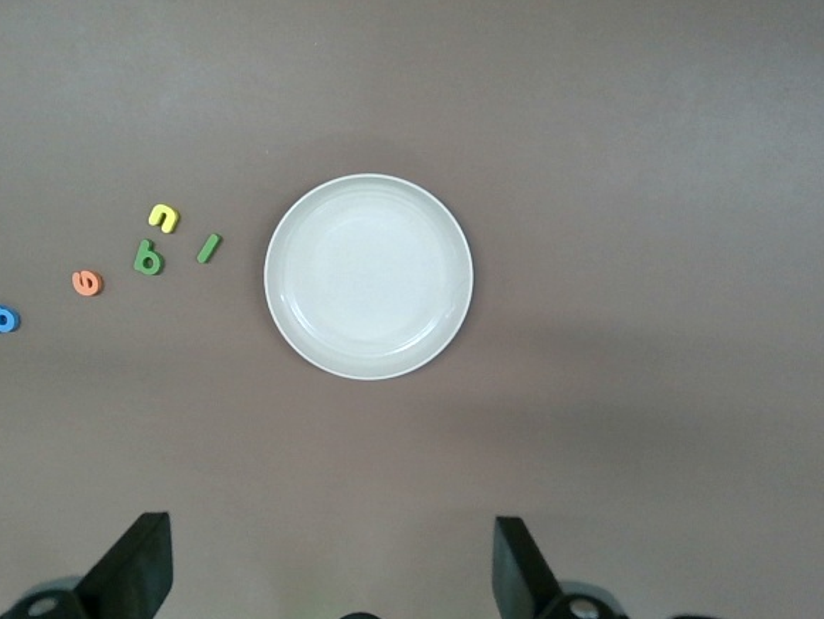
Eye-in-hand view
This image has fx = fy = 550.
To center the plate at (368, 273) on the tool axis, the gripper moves 0.009 m right and 0.070 m up.
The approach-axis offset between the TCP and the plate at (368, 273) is 0.390 m.
